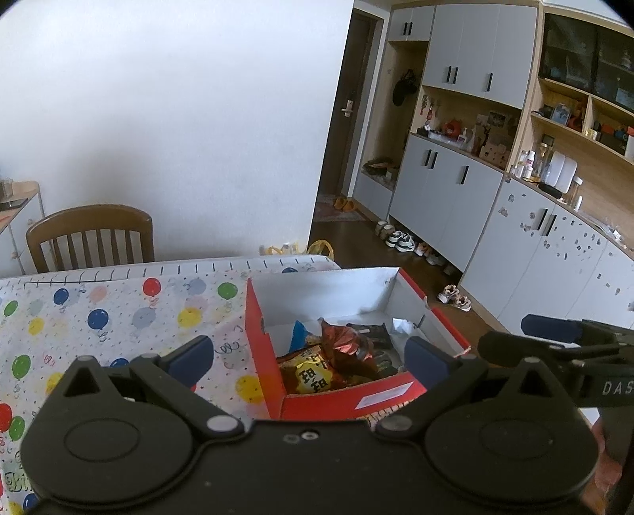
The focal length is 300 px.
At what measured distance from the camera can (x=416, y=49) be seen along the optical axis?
2.096 m

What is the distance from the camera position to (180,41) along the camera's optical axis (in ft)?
2.461

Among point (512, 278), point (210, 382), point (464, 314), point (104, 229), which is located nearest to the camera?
point (210, 382)

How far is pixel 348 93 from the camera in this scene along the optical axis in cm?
259.9

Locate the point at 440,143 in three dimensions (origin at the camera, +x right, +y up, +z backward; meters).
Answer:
(0.990, 0.987, -1.985)

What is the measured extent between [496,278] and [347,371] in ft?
5.780

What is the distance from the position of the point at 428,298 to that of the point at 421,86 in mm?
1736

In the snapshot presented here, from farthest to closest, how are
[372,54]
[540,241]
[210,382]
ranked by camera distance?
[372,54] → [540,241] → [210,382]

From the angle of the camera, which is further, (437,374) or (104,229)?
(104,229)

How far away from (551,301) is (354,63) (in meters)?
2.707

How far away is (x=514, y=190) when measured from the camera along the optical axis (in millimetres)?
1485

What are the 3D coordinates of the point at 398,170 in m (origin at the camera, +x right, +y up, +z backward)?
(0.809, 0.934, -2.568)

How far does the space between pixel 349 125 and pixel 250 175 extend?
206.5 cm

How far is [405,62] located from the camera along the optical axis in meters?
2.373

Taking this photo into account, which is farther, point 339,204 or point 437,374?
point 339,204

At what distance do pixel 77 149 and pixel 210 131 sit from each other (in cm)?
55.5

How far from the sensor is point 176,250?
1.238 m

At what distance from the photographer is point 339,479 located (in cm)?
4.5

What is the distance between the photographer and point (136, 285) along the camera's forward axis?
0.510 meters

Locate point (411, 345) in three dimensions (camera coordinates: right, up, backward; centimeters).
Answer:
(4.6, -3.4, -12.8)

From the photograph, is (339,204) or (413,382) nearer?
(413,382)

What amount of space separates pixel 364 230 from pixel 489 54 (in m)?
1.907

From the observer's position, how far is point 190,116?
945mm
